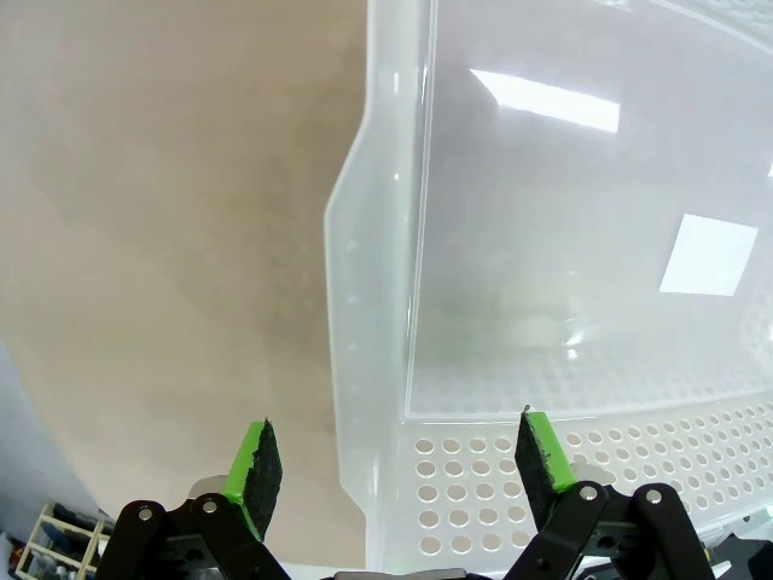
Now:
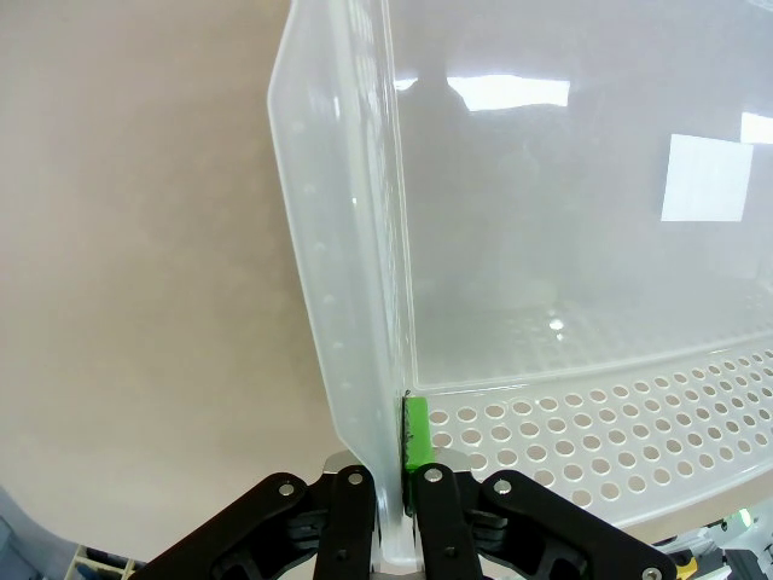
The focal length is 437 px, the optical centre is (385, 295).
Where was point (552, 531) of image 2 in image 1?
on the gripper
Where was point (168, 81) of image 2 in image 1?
[722, 41]
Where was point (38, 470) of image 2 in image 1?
[191, 460]
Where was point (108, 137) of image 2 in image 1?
[654, 52]
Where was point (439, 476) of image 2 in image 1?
on the gripper
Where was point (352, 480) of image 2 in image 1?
on the gripper
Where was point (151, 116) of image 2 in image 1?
[701, 61]
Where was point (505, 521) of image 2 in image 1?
on the gripper
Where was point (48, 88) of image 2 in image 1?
out of view
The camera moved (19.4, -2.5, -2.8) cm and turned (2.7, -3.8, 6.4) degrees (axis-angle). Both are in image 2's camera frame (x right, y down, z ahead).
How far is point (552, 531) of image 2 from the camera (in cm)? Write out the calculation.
In image 1: it moves with the camera, so can't triangulate
Estimated depth ≈ 7.5 cm
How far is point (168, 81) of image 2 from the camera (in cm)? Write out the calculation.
In image 1: (722, 41)
Lens distortion: too large to triangulate
Estimated depth ≈ 12.7 cm
